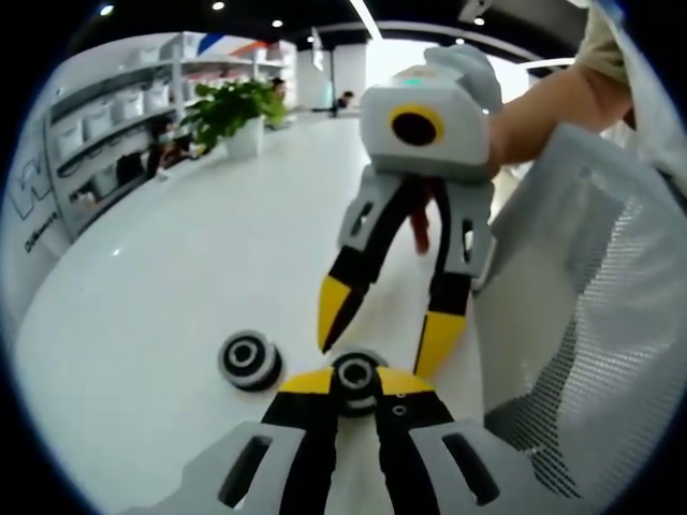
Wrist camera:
What depth would a depth sensor at the camera report for the spot at pixel (302, 265)?
22.5 centimeters
whether the spot at pixel (167, 223) is farther from the viewer than the spot at pixel (356, 164)
no
Which is at less depth: the spot at pixel (389, 322) or the spot at pixel (246, 147)?
the spot at pixel (389, 322)
I need the actual distance from the spot at pixel (167, 223) to the spot at pixel (409, 349), not the on-screen one.
45.1 centimeters
From the camera, how far is the spot at pixel (409, 349)?
15.3 centimeters
